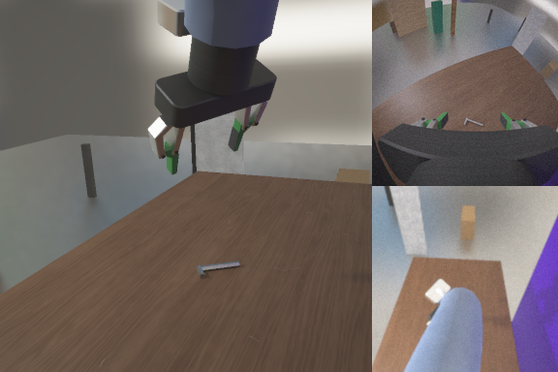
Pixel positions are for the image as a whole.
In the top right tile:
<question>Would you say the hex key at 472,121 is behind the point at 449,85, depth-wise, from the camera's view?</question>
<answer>no</answer>
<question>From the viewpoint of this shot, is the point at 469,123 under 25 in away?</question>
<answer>yes</answer>
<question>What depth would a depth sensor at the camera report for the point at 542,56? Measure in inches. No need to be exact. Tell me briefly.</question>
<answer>About 68 in from the camera.</answer>
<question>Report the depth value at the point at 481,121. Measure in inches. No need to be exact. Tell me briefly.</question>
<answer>I'd say 11 in.</answer>
